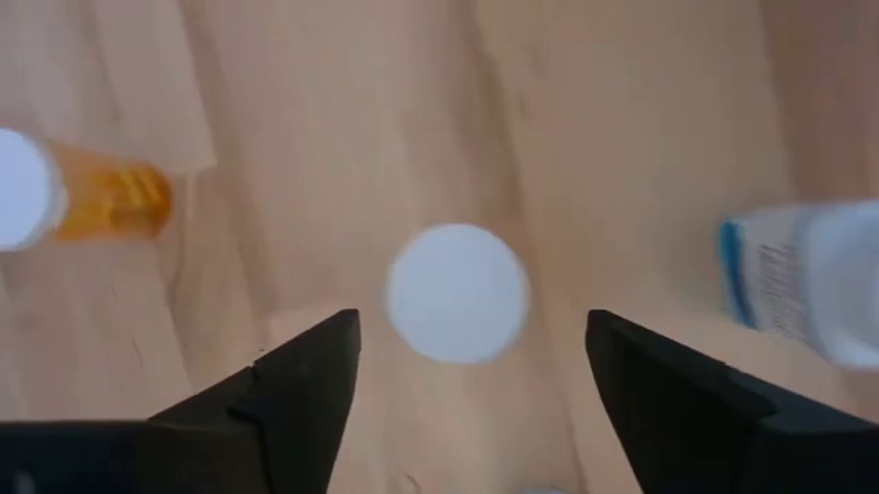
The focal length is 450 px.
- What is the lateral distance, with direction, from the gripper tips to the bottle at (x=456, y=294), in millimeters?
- left by 4 mm
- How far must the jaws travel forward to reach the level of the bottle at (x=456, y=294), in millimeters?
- 30 mm
